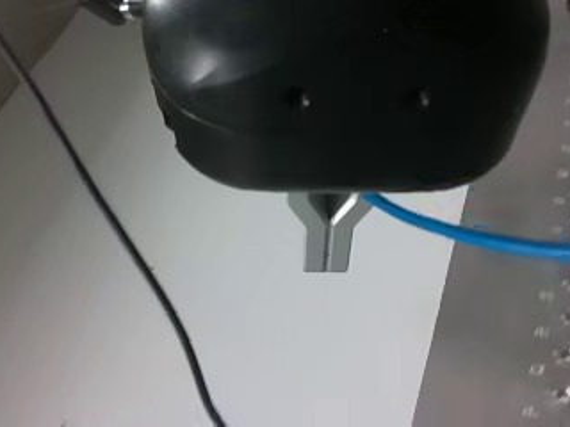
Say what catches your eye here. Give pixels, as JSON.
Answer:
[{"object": "blue cable", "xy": [508, 242]}]

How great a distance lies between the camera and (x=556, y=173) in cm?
30.9

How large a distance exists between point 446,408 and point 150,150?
57.96 inches

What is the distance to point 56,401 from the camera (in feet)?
3.71

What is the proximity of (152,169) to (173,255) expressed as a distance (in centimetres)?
36.0

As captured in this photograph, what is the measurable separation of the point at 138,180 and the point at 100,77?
69.7 centimetres

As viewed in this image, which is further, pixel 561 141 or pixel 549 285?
pixel 561 141

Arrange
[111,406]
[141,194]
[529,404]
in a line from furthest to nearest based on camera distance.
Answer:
[141,194], [111,406], [529,404]

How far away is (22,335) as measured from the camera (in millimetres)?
1306

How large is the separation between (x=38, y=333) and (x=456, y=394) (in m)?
1.25

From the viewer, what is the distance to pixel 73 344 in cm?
121.6

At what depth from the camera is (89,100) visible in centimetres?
194.2

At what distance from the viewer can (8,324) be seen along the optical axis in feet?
4.44

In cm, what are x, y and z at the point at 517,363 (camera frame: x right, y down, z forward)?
(10.9, 7.1, 25.2)

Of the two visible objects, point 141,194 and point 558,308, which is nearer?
point 558,308

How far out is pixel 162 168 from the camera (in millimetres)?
1537

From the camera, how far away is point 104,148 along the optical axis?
170.3cm

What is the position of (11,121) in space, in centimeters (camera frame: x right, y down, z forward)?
(-102.5, -34.3, 205.5)
